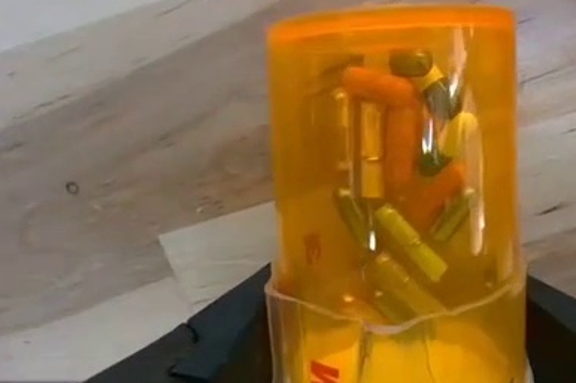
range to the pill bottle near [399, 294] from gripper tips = 38 mm
